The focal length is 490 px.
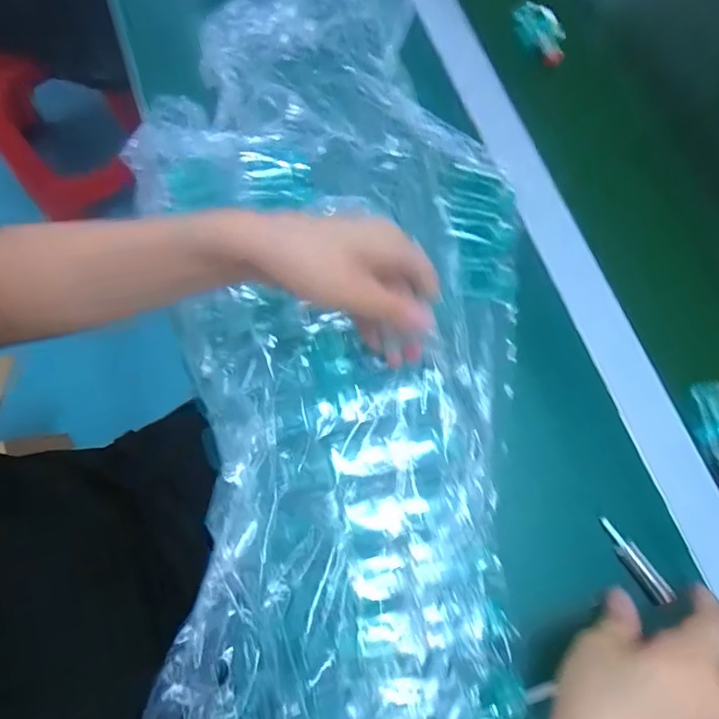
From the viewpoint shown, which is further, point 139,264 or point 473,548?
point 473,548

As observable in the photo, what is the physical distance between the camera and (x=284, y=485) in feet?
1.155

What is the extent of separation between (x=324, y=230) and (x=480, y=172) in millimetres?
217

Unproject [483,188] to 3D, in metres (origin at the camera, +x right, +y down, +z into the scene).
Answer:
(0.108, -0.148, 0.439)

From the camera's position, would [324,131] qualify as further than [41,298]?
Yes

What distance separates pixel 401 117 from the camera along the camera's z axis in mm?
470

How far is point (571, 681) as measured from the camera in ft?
0.908

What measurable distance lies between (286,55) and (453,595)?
1.572 ft

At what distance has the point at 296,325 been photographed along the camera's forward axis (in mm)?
404

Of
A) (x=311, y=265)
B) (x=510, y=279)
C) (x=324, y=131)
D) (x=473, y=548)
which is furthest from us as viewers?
(x=324, y=131)

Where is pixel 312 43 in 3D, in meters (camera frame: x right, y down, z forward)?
(-0.045, -0.303, 0.490)

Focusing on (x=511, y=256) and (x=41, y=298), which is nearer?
(x=41, y=298)

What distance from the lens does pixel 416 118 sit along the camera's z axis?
1.544 feet

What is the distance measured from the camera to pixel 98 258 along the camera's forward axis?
30.4cm

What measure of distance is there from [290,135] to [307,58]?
8.6cm

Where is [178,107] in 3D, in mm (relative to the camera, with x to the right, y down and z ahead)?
(-156, -216, 433)

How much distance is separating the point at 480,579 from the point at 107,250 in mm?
327

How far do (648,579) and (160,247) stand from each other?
0.394 metres

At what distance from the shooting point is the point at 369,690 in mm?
307

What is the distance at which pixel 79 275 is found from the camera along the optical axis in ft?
1.018

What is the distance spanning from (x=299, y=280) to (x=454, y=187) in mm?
213

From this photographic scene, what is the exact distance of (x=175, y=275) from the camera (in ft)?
1.021

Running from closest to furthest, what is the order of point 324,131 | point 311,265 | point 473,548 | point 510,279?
point 311,265 → point 473,548 → point 510,279 → point 324,131
